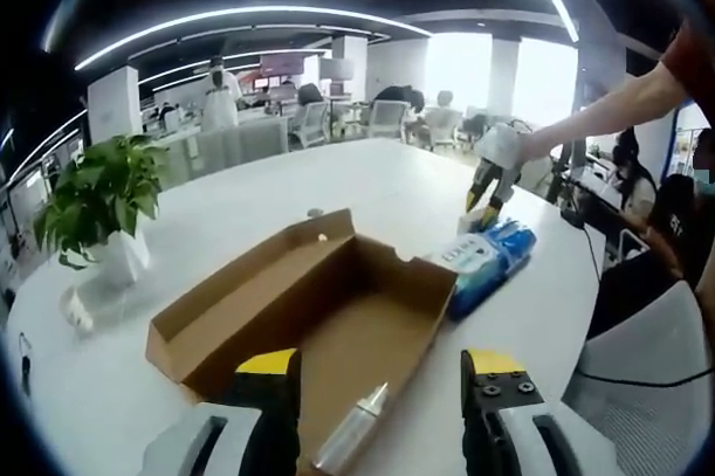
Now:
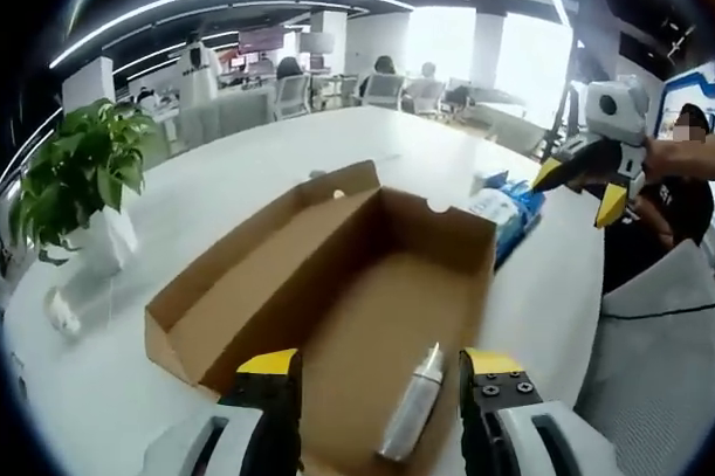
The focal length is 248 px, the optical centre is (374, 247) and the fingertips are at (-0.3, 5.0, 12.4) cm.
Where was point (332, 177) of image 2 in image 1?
[319, 221]
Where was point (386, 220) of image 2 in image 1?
[361, 264]
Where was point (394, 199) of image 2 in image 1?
[367, 246]
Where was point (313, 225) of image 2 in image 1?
[295, 264]
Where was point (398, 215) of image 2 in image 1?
[371, 260]
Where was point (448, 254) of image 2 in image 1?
[415, 299]
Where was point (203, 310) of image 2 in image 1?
[199, 327]
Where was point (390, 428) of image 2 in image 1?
[324, 448]
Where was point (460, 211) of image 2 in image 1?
[423, 261]
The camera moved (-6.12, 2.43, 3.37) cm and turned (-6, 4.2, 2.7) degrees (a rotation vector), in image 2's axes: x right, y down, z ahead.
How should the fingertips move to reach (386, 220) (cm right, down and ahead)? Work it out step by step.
Same point in image 1: (361, 264)
Lens distortion: small
With the camera's turn undone = (361, 264) rotated by (6, -4.2, -2.7) degrees = (343, 239)
Disparity in x = 343 - 386 = -43 px
Pixels from centre = 343 - 374 = -31 px
Depth = (focal length * move right - pixels from centre * move ahead) / disparity = (248 * (-6.12) - (-31) * 3.37) / (-43) = (-1517.76 - (-104.47)) / (-43) = -1413.29 / (-43) = 32.9 cm
Right of the camera = (x - centre x) * depth / focal length = (386 - 374) * 32.9 / 248 = 1.6 cm
Down from the camera = (y - centre y) * depth / focal length = (220 - 247) * 32.9 / 248 = -3.6 cm
Offset = (right, down, depth) - fingertips = (1.6, -3.6, 32.9) - (-0.3, 5.0, 12.4) = (1.9, -8.6, 20.5) cm
If I closed now, would that point be between the fingertips? no
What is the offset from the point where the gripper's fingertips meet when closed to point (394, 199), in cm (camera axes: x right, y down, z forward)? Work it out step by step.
Same point in image 1: (367, 246)
Lens distortion: small
With the camera's turn undone = (367, 246) rotated by (6, -4.2, -2.7) degrees = (348, 221)
Disparity in x = 348 - 394 = -46 px
Pixels from centre = 348 - 374 = -26 px
Depth = (focal length * move right - pixels from centre * move ahead) / disparity = (248 * (-6.12) - (-26) * 3.37) / (-46) = (-1517.76 - (-87.62)) / (-46) = -1430.14 / (-46) = 31.1 cm
Right of the camera = (x - centre x) * depth / focal length = (394 - 374) * 31.1 / 248 = 2.5 cm
Down from the camera = (y - centre y) * depth / focal length = (199 - 247) * 31.1 / 248 = -6.0 cm
Offset = (right, down, depth) - fingertips = (2.5, -6.0, 31.1) - (-0.3, 5.0, 12.4) = (2.8, -11.0, 18.7) cm
If I closed now, would that point be between the fingertips? no
